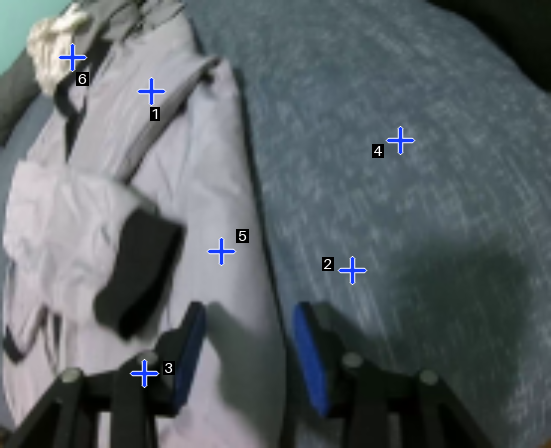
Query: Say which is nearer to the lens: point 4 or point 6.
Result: Point 4.
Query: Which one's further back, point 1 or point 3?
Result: Point 1.
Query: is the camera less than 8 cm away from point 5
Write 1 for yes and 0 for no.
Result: 0
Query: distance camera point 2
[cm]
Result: 13.8 cm.
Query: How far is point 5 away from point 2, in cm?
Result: 7.2 cm.
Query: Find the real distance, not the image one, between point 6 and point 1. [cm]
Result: 39.0 cm.
